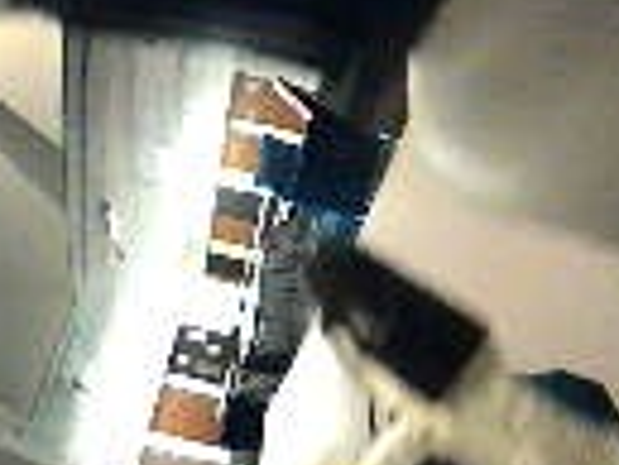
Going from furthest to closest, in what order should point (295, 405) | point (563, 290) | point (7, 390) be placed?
point (7, 390)
point (295, 405)
point (563, 290)

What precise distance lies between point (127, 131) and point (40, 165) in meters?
1.395

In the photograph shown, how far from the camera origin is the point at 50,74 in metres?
2.815

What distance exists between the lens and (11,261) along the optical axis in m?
3.693

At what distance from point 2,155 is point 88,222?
134.4 centimetres

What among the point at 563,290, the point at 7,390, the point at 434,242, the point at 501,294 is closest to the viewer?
the point at 563,290

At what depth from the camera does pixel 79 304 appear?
164.01 inches

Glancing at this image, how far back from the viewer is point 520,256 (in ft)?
0.958

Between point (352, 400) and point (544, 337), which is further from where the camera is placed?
point (352, 400)

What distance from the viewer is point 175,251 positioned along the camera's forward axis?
628.8cm

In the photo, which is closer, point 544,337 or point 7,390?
point 544,337

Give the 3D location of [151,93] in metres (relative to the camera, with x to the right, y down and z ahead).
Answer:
(-2.255, -2.036, 4.750)

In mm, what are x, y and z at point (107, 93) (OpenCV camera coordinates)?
(-2353, -1668, 3731)

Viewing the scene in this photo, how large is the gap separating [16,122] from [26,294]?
2226 millimetres

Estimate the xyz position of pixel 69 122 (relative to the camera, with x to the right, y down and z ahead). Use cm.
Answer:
(-246.4, -115.8, 318.1)

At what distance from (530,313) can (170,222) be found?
6464 mm

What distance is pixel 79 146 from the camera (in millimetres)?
3468

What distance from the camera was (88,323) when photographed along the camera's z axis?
4464 millimetres

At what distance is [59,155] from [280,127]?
382.1 cm

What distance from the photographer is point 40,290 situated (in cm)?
388.5

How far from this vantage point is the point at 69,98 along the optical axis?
3.080 m

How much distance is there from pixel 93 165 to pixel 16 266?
1699 millimetres

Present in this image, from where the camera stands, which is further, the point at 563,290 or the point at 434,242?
the point at 434,242
